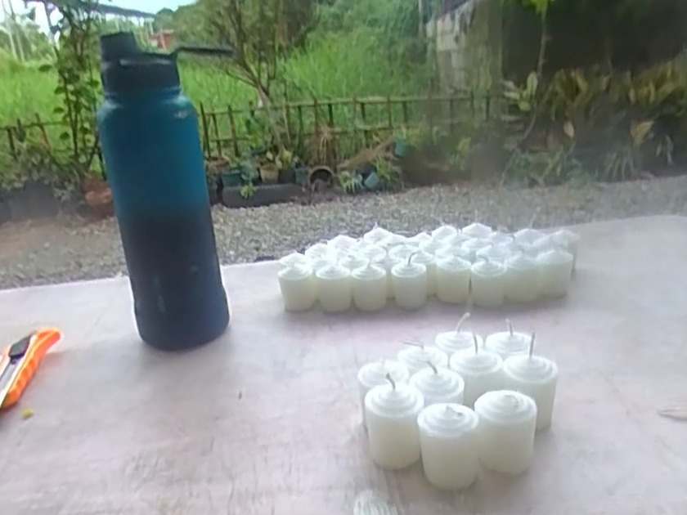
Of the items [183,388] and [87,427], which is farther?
[183,388]

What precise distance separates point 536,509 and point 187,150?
1.311ft

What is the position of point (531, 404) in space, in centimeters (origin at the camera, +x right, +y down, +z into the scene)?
(11.9, 9.3, 37.8)

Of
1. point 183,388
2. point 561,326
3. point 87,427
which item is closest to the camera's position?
point 87,427

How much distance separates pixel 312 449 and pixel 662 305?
16.04 inches

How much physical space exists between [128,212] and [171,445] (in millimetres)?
241

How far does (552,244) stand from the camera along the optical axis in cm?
68.5

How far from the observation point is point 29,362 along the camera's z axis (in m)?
0.564

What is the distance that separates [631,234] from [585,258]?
0.515 ft

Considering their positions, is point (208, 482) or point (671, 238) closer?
point (208, 482)

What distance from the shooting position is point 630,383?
0.470 metres

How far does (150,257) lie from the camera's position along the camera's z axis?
0.571 m

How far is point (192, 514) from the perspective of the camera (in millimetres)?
371

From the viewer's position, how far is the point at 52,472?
16.49 inches

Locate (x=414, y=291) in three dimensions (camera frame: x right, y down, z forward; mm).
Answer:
(77, 37, 649)

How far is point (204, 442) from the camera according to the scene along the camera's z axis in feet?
1.445

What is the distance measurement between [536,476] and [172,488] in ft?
0.778

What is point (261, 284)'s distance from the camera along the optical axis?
73.9cm

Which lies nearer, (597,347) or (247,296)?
(597,347)

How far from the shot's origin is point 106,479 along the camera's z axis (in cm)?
40.6

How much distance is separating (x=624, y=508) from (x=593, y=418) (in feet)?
0.292

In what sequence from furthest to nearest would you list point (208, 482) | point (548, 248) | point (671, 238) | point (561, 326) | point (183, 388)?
point (671, 238), point (548, 248), point (561, 326), point (183, 388), point (208, 482)

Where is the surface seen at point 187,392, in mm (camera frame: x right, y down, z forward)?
(-133, 116, 509)
